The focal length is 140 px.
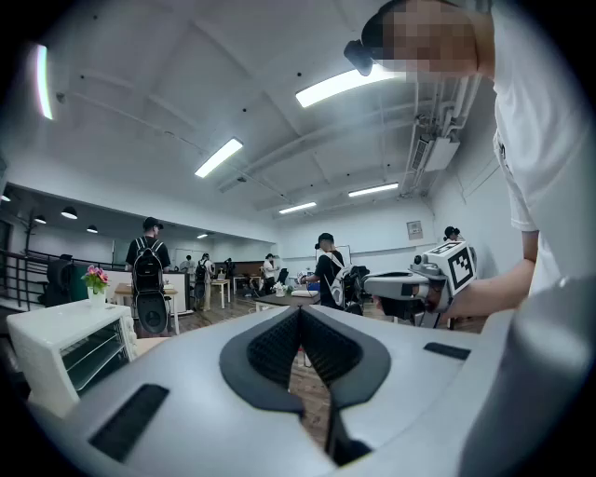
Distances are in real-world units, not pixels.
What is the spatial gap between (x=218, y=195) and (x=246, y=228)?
1417 millimetres

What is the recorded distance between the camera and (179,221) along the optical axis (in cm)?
272.0

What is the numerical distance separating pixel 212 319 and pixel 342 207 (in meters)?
5.097

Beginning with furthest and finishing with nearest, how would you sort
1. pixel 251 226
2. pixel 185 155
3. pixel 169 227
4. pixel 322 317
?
pixel 251 226
pixel 169 227
pixel 185 155
pixel 322 317

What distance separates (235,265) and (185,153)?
393.9cm

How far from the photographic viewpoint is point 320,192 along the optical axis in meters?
4.056

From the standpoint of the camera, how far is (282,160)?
110.40 inches

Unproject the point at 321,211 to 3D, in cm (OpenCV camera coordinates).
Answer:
(91.2, -100.7, 526.2)

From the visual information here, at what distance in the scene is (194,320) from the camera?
232.7 centimetres

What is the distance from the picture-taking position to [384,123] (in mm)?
1779

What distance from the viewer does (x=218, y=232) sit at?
3664 mm

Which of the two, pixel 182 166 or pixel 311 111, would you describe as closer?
pixel 311 111

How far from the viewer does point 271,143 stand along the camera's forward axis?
255.9 centimetres

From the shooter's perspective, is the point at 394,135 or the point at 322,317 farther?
the point at 394,135

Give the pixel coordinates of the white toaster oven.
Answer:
(66,347)

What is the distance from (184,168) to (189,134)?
968mm

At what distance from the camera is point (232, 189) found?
3873 mm

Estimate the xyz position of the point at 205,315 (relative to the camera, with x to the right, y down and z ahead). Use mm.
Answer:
(-2149, 1795, 2691)
